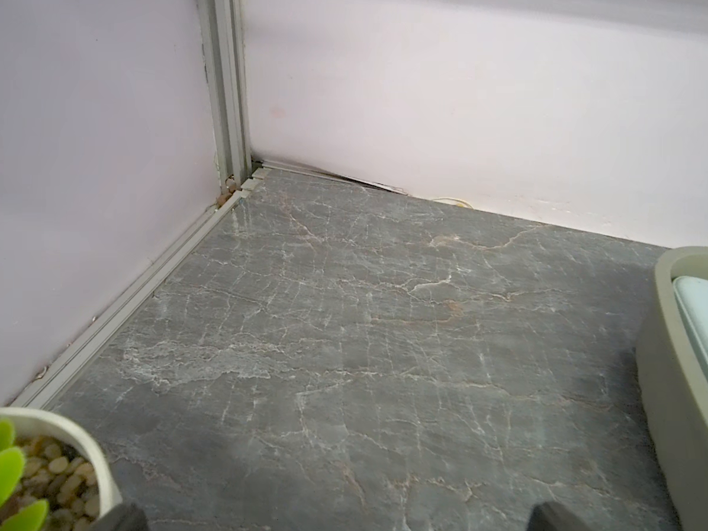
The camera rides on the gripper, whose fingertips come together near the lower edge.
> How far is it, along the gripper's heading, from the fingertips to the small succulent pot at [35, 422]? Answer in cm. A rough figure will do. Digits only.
4
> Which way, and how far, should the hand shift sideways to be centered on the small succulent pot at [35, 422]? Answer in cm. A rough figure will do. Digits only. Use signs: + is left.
10
